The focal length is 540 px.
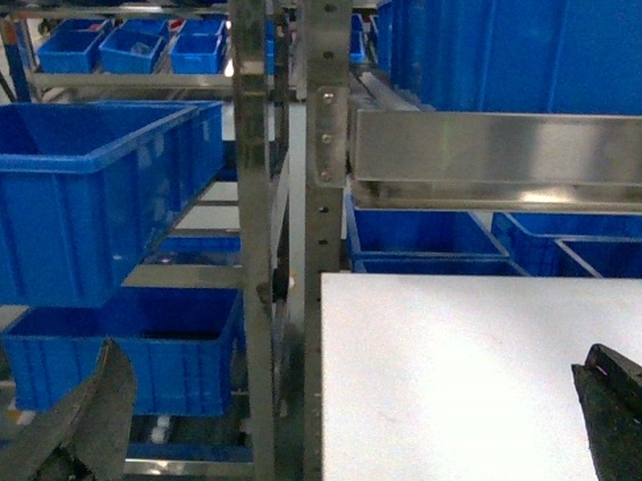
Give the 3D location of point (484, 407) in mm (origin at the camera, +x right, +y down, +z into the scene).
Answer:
(134, 138, 439)

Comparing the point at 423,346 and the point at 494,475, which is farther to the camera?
the point at 423,346

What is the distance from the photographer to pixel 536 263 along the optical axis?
1347mm

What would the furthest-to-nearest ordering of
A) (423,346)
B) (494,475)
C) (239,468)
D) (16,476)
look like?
(239,468) > (423,346) > (494,475) > (16,476)

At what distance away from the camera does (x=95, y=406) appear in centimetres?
8.3

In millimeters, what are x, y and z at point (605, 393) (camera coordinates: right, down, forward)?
(48, 26, 91)

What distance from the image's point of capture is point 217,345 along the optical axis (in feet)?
3.298

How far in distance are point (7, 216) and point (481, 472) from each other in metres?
0.498

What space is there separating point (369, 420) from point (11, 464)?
377mm

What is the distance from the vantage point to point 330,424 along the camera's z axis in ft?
1.367

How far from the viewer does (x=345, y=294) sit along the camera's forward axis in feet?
1.909

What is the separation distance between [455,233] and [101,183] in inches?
47.10

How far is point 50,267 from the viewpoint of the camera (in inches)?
22.24

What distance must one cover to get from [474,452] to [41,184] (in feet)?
1.523

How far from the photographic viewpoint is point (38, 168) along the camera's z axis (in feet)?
1.664

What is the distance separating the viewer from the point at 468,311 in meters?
0.558

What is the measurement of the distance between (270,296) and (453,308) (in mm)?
296

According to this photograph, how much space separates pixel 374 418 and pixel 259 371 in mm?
434

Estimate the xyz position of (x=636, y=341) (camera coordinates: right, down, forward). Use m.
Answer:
(0.308, 0.099, 0.522)

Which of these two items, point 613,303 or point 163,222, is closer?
point 613,303

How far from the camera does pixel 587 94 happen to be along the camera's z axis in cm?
52.7

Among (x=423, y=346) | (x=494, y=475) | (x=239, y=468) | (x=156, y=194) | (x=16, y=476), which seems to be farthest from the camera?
(x=239, y=468)
